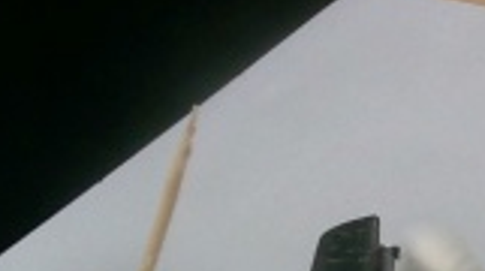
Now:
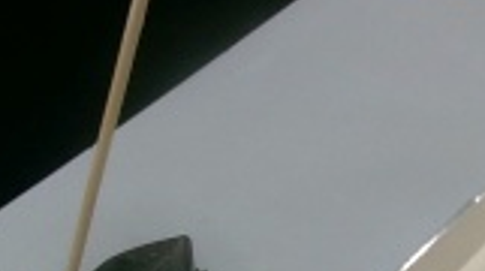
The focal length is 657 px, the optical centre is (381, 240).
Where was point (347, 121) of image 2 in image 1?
[368, 162]
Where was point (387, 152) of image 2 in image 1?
[411, 200]
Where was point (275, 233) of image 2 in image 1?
out of view
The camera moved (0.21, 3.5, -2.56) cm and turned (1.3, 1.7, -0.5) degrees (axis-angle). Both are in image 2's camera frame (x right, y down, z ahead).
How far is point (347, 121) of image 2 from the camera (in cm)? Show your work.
Same point in image 1: (368, 162)
Lens distortion: small
Without the rotation = (368, 162) rotated by (-1.3, -1.7, 0.5) degrees = (349, 177)
Shift in y = 177 - 121 = 56 px
Pixels from centre = 177 - 240 = -63 px
Depth = (focal length * move down - pixels from centre * move ahead) / shift = (657 * 3.5 - (-63) * (-2.56)) / 56 = (2299.5 - 161.28) / 56 = 2138.22 / 56 = 38.2 cm
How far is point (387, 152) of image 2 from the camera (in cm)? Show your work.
Same point in image 1: (411, 200)
Lens distortion: small
Without the rotation = (411, 200) rotated by (-1.3, -1.7, 0.5) degrees = (392, 215)
Shift in y = 215 - 152 = 63 px
Pixels from centre = 215 - 240 = -25 px
Depth = (focal length * move down - pixels from centre * move ahead) / shift = (657 * 3.5 - (-25) * (-2.56)) / 63 = (2299.5 - 64) / 63 = 2235.5 / 63 = 35.5 cm
